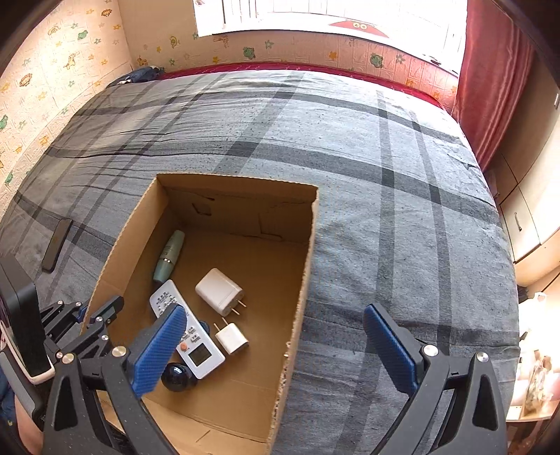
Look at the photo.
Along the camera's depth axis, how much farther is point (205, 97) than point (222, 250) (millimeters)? 269
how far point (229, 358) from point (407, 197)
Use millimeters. 404
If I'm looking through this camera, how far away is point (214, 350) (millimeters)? 221
